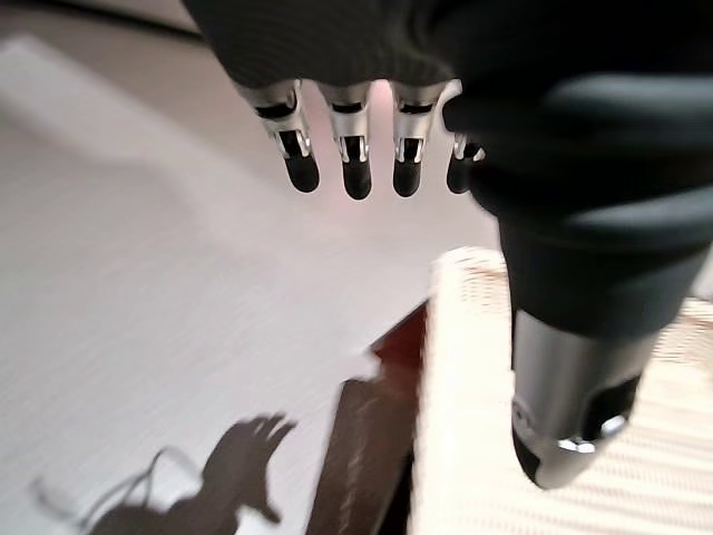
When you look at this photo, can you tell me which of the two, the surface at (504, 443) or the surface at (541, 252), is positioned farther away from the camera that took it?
surface at (504, 443)
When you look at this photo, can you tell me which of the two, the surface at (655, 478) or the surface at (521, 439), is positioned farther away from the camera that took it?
surface at (655, 478)
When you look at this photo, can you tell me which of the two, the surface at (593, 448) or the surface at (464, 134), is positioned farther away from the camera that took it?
surface at (593, 448)
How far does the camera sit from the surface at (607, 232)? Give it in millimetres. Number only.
56
